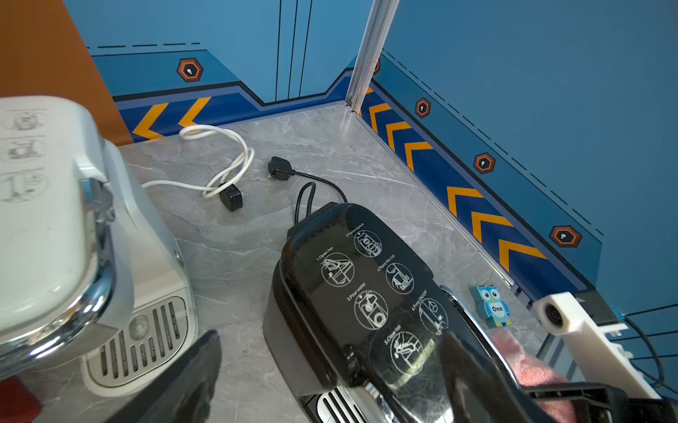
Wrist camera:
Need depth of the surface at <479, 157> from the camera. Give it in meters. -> 0.544 metres.
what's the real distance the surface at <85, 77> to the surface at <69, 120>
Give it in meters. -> 0.304 metres.
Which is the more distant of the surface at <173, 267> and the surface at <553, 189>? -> The surface at <553, 189>.
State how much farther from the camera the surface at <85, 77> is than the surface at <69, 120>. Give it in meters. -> 0.196 metres.
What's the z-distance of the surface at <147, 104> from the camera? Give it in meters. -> 0.457 metres.
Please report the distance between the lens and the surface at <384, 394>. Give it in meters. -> 0.135 metres.
